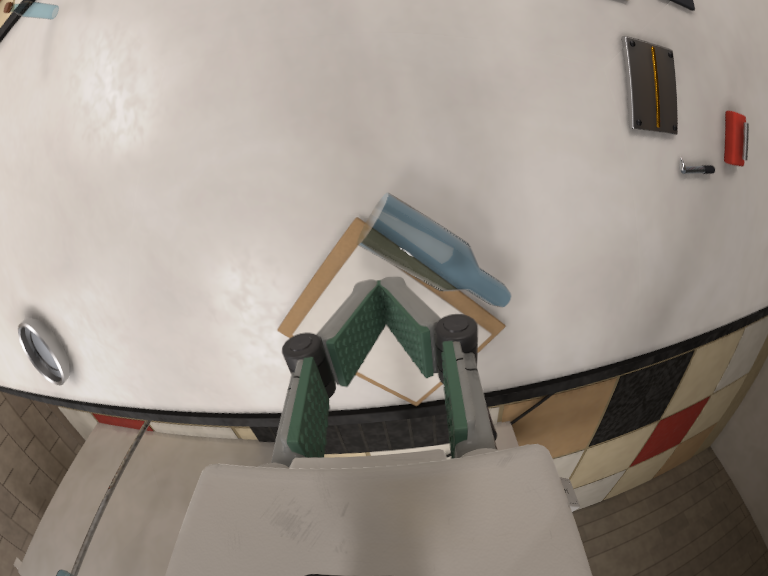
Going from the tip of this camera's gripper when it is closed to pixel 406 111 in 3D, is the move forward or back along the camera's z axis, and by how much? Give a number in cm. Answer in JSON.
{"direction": "forward", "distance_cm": 27.8}

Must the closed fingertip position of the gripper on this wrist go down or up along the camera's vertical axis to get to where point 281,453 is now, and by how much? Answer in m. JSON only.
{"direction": "down", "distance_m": 0.038}

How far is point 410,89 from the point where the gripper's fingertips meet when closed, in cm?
40.3

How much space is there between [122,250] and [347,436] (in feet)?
6.190

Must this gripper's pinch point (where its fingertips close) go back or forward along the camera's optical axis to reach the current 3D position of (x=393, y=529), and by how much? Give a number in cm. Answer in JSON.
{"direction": "back", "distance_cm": 11.4}

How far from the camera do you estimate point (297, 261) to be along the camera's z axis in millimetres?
551

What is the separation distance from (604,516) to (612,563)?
2.447ft

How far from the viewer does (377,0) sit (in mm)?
349

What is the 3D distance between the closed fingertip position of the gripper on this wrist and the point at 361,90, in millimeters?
401

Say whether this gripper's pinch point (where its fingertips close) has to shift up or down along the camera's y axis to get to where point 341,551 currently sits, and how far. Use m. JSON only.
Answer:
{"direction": "down", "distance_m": 0.034}

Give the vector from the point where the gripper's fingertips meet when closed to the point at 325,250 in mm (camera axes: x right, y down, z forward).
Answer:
(-98, -73, 384)

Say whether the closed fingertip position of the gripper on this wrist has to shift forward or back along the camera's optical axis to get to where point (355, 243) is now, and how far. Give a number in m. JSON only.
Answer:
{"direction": "forward", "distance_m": 0.370}

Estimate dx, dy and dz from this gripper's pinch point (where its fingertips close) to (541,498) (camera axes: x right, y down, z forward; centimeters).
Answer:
(2.8, 2.7, -11.5)

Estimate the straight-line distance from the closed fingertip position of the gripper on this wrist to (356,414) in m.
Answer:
0.631

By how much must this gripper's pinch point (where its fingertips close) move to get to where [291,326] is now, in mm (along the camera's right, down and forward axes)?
(-177, 64, 448)

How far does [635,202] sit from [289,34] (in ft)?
2.241

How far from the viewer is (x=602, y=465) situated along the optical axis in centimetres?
255.8

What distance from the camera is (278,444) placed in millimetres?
87

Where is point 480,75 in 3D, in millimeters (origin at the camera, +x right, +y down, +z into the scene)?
(146, -323, 405)

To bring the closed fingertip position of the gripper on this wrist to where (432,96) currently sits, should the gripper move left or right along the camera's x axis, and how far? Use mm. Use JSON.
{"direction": "right", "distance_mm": 73}
